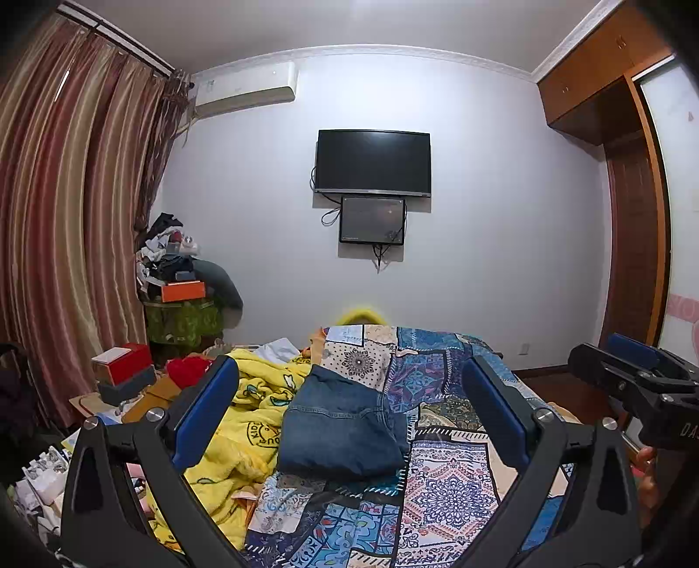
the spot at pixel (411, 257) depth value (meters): 1.67
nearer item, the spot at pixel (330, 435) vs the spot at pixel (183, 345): spot at pixel (330, 435)
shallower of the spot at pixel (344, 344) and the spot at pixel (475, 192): spot at pixel (344, 344)
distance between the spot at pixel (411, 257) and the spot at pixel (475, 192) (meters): 0.63
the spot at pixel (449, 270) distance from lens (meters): 1.67
